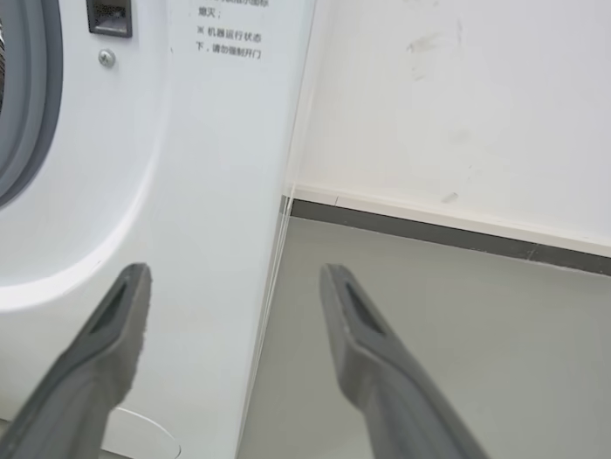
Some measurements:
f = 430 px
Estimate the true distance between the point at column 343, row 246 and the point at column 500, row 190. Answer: 11.9 in
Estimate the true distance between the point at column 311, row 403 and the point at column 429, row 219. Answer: 18.6 in
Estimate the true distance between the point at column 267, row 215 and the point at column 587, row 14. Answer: 28.1 in
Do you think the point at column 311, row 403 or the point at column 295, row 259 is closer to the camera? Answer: the point at column 311, row 403
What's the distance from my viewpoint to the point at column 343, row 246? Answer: 35.6 in
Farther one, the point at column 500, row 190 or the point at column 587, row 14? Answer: the point at column 500, row 190
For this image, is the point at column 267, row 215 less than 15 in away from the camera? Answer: yes
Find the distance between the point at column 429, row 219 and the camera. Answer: 35.9 in
